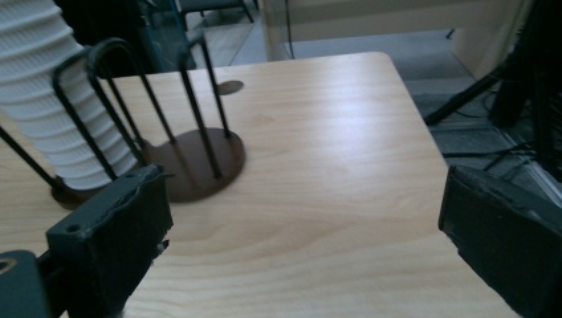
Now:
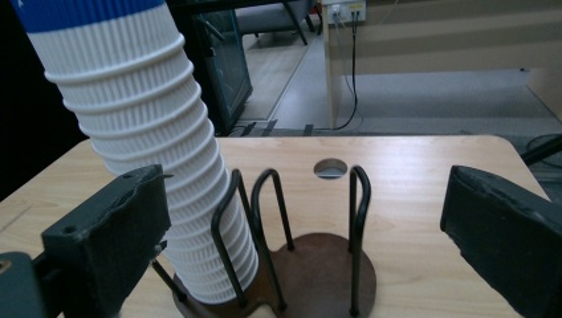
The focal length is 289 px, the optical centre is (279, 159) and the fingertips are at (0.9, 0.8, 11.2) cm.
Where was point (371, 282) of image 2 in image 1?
[238, 155]
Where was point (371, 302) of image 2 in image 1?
[237, 170]
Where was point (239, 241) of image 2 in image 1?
[108, 134]
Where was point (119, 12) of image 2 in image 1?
out of view
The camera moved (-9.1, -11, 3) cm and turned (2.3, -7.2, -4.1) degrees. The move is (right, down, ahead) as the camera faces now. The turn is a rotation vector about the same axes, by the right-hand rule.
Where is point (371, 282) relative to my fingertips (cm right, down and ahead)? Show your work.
Match in image 1: (238, 155)
Lens distortion: small
Corrected for the turn = (238, 155) rotated by (-2.3, 7.2, 4.1) degrees = (275, 165)
Parallax in y = 165 - 282 = -117 px
Pixels from centre = 165 - 159 = 6 px
Depth = (focal length * move down - pixels from centre * move ahead) / parallax = (289 * (-11) - 6 * 3) / (-117) = (-3179 - 18) / (-117) = -3197 / (-117) = 27.3 cm
Right of the camera ~ 8.8 cm
Down from the camera ~ 11.8 cm
From the fingertips = (right, down, depth) - fingertips = (8.8, 11.8, 27.3) - (0.9, 0.8, 11.2) = (7.9, 11.0, 16.1) cm
Would closing now pinch that exact spot? no
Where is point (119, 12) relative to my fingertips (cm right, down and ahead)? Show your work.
Match in image 1: out of view, so can't triangulate
Depth ~ 13.8 cm
Right of the camera = (x - centre x) * depth / focal length = (119 - 279) * 13.8 / 289 = -7.6 cm
Down from the camera = (y - centre y) * depth / focal length = (12 - 159) * 13.8 / 289 = -7.0 cm
From the fingertips = (right, down, depth) - fingertips = (-7.6, -7.0, 13.8) - (0.9, 0.8, 11.2) = (-8.5, -7.8, 2.6) cm
Would closing now pinch that exact spot? no
